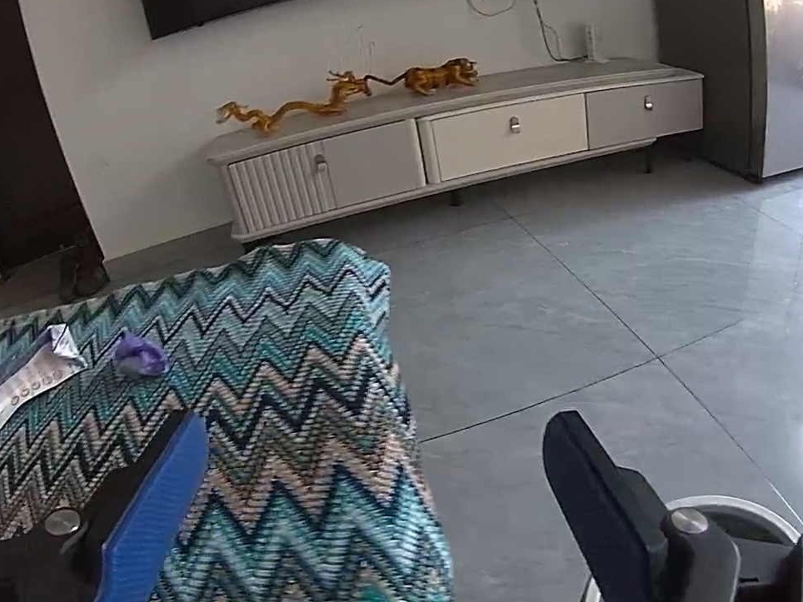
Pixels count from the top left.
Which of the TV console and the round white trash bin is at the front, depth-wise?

the round white trash bin

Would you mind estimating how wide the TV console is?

31.8 cm

